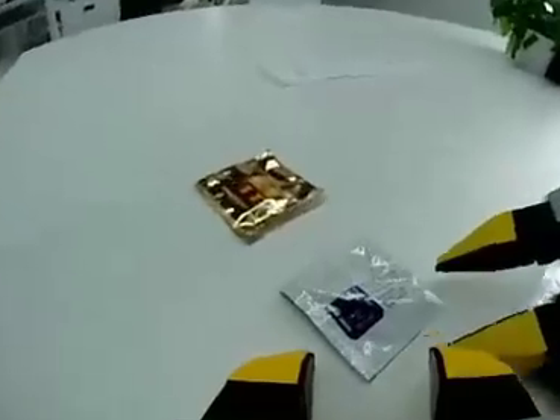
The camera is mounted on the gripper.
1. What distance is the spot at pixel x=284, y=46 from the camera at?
0.461 metres
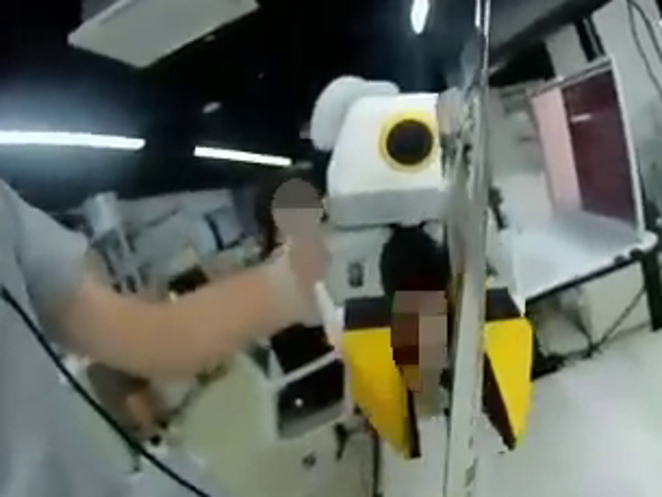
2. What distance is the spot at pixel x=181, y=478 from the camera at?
0.282 metres
